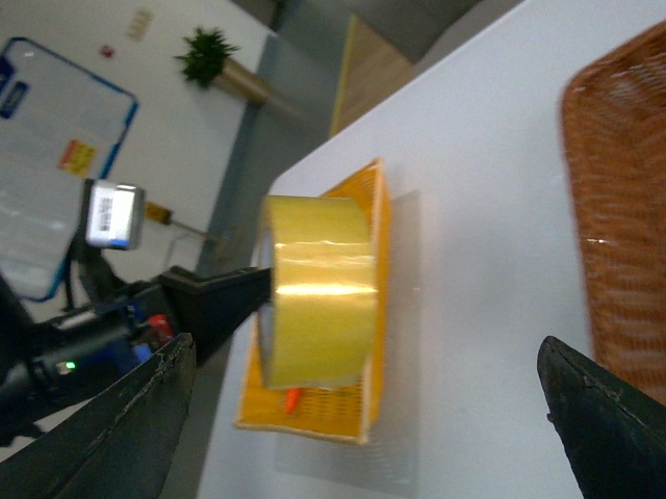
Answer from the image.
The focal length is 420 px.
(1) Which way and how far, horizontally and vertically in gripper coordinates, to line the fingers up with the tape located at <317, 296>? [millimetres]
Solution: The gripper should go 15 millimetres left and 47 millimetres down.
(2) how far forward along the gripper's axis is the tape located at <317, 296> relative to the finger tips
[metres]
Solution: 0.086 metres forward.
